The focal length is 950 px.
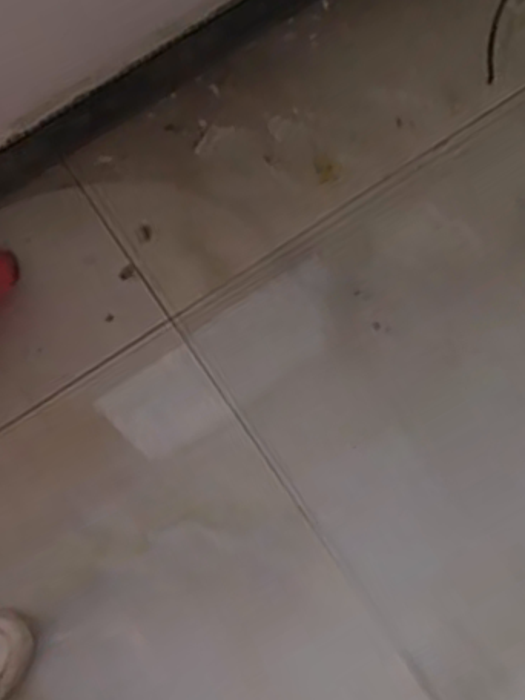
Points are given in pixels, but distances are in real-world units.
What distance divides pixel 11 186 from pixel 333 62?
1.491 ft

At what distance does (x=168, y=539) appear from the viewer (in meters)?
1.143

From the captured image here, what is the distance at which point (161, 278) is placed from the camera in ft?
4.007

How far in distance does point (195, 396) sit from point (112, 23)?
1.421 feet

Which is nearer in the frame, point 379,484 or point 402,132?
point 379,484

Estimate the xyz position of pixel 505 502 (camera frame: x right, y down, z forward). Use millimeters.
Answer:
(294, 184, 1128)

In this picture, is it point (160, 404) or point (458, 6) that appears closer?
point (160, 404)

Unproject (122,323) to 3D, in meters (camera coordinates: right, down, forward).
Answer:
(-0.177, -0.032, 1.214)

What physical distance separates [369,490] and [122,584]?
318mm

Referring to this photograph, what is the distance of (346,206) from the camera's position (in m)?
1.246

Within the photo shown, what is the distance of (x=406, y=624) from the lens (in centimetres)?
110.6

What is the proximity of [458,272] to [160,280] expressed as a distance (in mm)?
378

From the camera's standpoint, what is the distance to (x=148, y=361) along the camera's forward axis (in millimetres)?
1199

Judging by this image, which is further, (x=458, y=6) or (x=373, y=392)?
(x=458, y=6)

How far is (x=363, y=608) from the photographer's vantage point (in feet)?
3.664

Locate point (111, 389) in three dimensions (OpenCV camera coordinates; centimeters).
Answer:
(-18.8, 5.0, 119.1)

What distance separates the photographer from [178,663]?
1105mm

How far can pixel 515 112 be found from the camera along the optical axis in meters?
1.271

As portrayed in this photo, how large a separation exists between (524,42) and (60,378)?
2.463ft

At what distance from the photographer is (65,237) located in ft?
4.053

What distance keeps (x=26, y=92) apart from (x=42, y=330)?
28.5 cm
